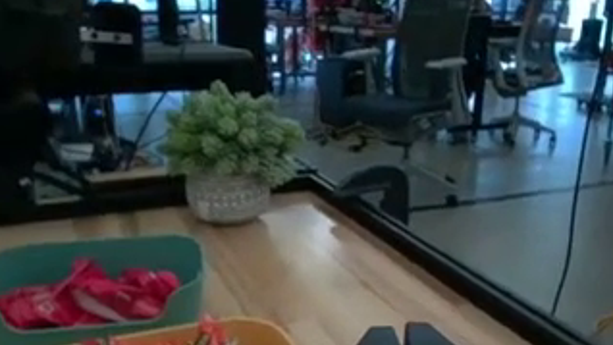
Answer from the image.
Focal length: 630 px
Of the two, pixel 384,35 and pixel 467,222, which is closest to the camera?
pixel 467,222
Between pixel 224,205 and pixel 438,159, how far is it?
roughly 3.79 m
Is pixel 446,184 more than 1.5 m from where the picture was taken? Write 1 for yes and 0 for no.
1
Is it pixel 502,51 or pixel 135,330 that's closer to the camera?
pixel 135,330
